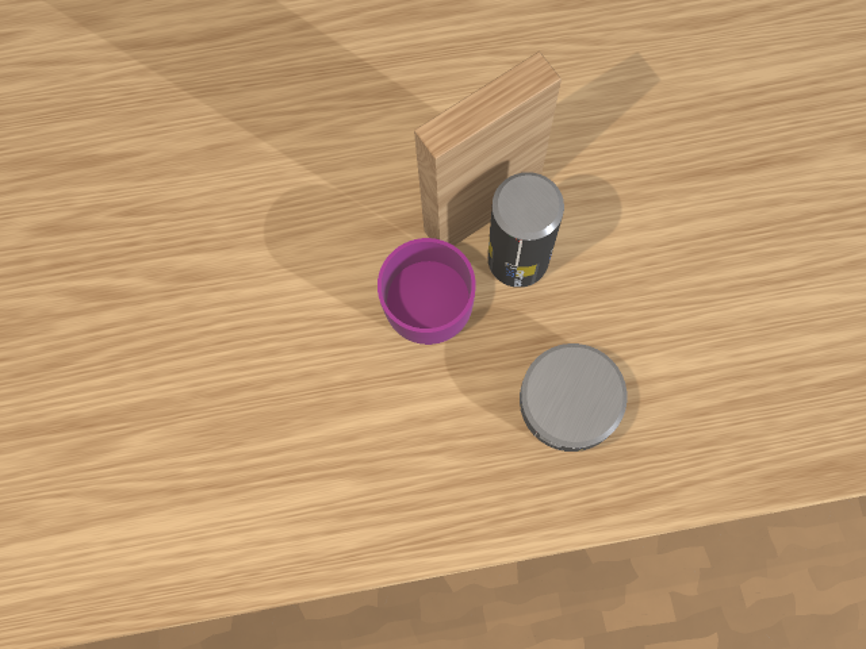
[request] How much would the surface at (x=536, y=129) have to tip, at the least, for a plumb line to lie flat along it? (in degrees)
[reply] 0 degrees
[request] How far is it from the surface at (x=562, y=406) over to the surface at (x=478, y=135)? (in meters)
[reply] 0.238 m
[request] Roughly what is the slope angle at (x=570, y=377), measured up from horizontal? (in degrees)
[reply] 0 degrees
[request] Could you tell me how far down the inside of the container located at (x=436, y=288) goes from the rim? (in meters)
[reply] 0.047 m
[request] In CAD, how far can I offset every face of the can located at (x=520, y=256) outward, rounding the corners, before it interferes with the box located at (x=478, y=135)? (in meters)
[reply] 0.015 m
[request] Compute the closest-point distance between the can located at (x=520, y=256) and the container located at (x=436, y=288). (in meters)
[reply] 0.020 m
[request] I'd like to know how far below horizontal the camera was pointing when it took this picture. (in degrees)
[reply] 76 degrees
